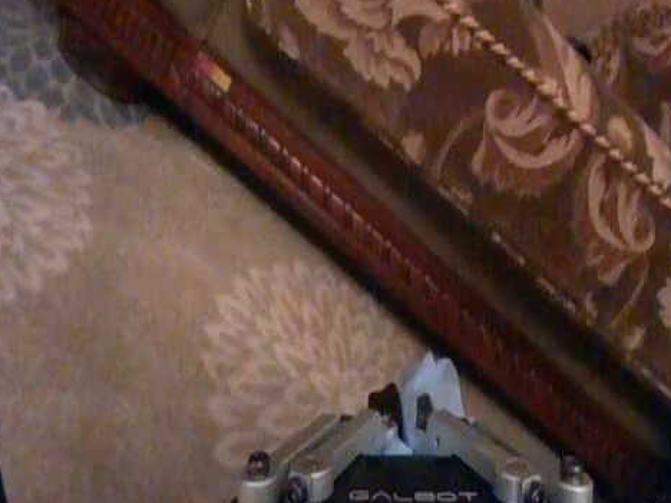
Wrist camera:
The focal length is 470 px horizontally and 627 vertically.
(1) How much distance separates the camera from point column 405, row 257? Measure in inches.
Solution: 30.4 in.
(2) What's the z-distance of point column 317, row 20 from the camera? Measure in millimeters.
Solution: 583 mm.
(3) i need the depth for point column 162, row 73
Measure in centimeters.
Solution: 73.0 cm.
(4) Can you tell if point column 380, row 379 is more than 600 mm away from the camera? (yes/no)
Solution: Yes.
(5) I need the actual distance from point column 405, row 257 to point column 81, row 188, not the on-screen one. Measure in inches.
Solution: 18.8 in.
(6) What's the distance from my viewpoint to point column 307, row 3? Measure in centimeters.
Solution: 57.9 cm.
